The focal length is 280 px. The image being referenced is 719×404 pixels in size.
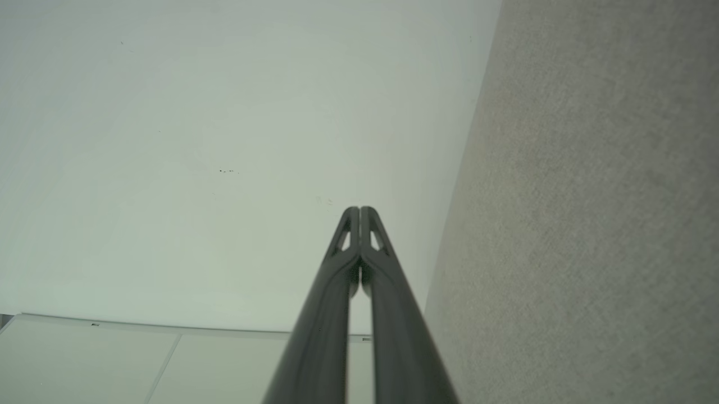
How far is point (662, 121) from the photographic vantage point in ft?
0.381

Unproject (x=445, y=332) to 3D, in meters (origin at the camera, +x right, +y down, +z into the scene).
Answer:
(0.135, 0.205, 0.415)

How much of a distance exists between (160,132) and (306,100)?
0.307 m

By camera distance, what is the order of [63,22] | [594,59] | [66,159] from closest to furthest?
1. [594,59]
2. [63,22]
3. [66,159]

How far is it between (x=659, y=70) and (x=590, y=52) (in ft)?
0.152

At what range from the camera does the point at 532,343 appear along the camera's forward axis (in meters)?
0.204

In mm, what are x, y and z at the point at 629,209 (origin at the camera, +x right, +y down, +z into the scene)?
(137, 6, 132)

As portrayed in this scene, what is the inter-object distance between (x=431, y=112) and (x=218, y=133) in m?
0.438

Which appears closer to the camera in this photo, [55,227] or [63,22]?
[63,22]

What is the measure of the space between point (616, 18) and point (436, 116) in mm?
437

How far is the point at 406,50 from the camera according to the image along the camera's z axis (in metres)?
0.503

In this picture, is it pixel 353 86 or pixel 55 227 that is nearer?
pixel 353 86

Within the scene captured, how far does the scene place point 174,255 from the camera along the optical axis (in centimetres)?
71.5

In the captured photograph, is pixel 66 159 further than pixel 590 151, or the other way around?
pixel 66 159

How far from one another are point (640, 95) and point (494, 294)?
199 mm

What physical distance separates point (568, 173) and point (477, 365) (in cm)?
24.2

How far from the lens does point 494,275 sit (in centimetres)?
26.3

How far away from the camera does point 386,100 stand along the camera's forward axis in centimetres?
55.1

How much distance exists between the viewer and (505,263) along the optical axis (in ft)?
0.794

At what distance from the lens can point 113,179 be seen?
23.83 inches

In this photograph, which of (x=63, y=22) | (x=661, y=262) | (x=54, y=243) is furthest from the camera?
(x=54, y=243)

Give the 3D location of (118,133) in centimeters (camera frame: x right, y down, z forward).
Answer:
(-49.8, -13.5, 55.5)

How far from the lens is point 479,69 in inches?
20.23
